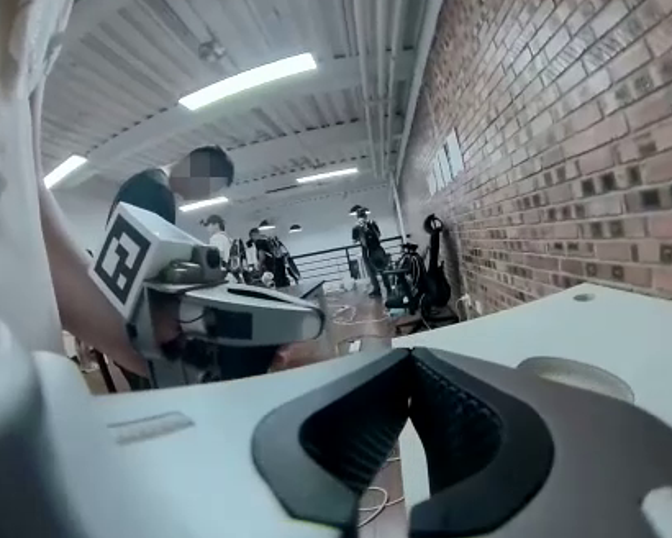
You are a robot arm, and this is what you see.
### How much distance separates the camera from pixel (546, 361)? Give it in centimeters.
24.7cm

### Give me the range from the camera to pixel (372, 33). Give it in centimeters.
150.4cm

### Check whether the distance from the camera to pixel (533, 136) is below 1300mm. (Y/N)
Y

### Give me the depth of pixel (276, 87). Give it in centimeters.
234.9cm

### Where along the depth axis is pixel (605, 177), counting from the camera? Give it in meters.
0.336m

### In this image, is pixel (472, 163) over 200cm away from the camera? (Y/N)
N

